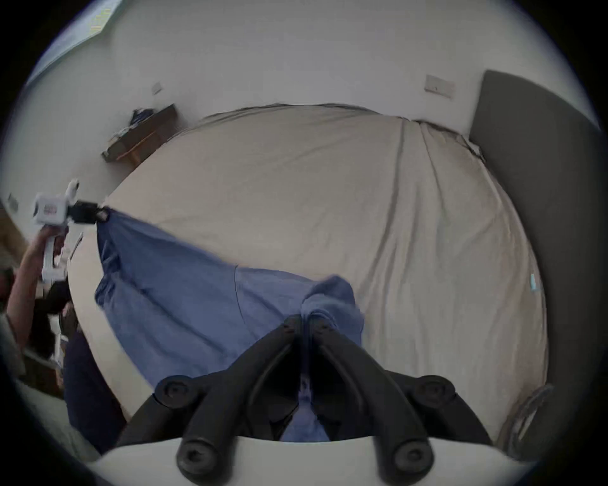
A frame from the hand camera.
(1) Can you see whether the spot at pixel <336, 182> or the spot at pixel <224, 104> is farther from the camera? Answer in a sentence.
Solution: The spot at pixel <224, 104> is more distant.
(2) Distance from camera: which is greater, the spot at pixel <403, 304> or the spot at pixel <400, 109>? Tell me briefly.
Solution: The spot at pixel <400, 109>, I'd say.
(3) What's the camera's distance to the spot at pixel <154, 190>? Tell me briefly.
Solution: Around 52.1 cm.
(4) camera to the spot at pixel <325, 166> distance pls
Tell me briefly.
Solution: About 46.4 cm.
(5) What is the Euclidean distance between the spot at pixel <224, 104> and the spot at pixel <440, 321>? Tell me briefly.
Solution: Around 165.7 cm.
